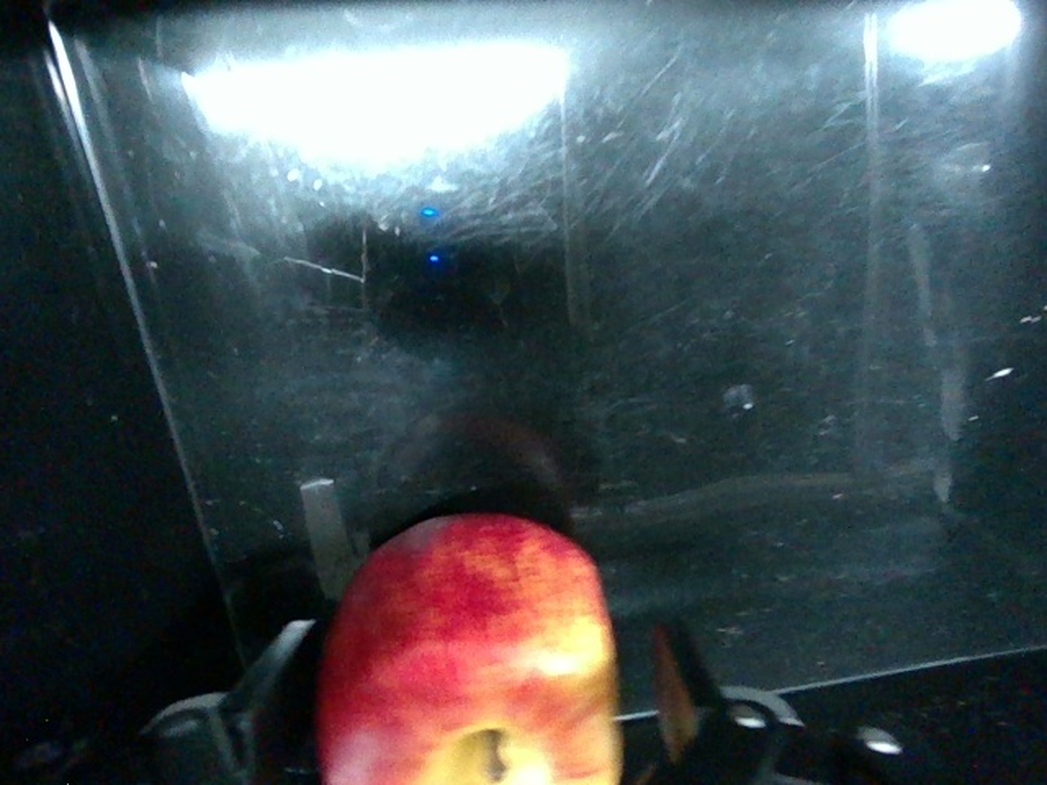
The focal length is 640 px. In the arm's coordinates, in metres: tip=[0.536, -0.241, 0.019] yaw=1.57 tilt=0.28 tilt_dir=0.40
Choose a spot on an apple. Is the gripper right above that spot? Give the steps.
Apple: at (471, 656)
Going straight down, the gripper lands at: (488, 639)
Offset right in the picture ≈ -0.004 m
Offset up in the picture ≈ 0.019 m (as if seen from straight overhead; perspective puts the point's pixel below the landing spot)
Picture right, in the arm's axes = (cos(yaw), sin(yaw)) = (cos(1.57), sin(1.57)) = (0.001, 1.000)
Picture up, in the arm's axes = (-sin(yaw), cos(yaw)) = (-1.000, 0.001)
Move = offset right × picture right + offset up × picture up = -0.004 × (0.001, 1.000) + 0.019 × (-1.000, 0.001) = (-0.019, -0.004) m
Goal = tip + move = (0.536, -0.241) + (-0.019, -0.004) = (0.517, -0.245) m
Length of the move = √((-0.019)² + (-0.004)²) = 0.019 m
Lined up (within 0.02 m)? 0.019 < 0.02, so yes
